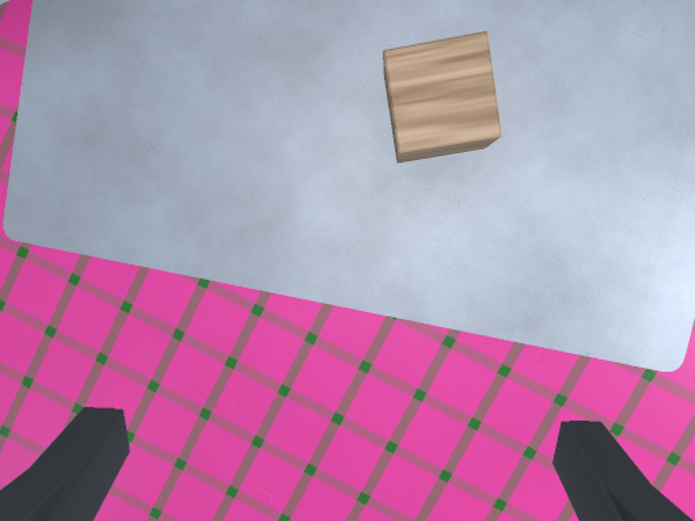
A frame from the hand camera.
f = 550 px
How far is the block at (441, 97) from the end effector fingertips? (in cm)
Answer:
15.5 cm
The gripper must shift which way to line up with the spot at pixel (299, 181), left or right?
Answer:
Left
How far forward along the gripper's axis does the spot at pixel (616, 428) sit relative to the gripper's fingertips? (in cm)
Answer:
12.9 cm
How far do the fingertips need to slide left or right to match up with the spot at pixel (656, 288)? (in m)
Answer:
Right 0.148 m
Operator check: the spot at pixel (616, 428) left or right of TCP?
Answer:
Right
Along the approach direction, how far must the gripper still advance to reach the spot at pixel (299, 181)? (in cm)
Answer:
17.5 cm
